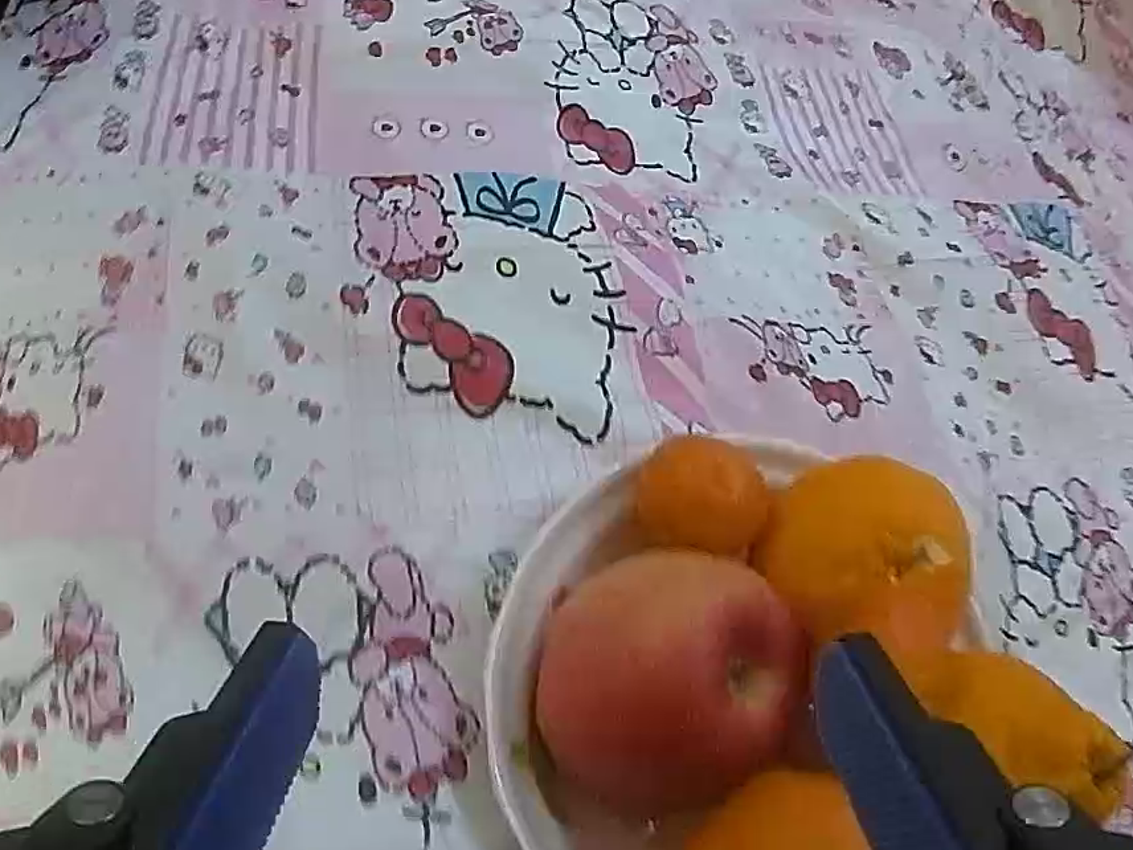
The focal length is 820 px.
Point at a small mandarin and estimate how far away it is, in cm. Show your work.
Location: (700, 494)
Edges: (631, 484), (773, 507)
Apparent span = sqrt((773 - 631)^2 + (507 - 484)^2) = 144 px
True span ≈ 4.7 cm
Depth = focal length * true span / apparent span = 820 * 4.7 / 144 = 26.8 cm
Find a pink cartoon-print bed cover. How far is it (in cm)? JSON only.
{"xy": [694, 137], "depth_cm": 40.4}
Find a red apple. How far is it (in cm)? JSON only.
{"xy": [667, 699], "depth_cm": 20.4}
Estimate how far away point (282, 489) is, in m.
0.268
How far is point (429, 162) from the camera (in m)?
0.353
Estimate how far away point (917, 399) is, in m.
0.353
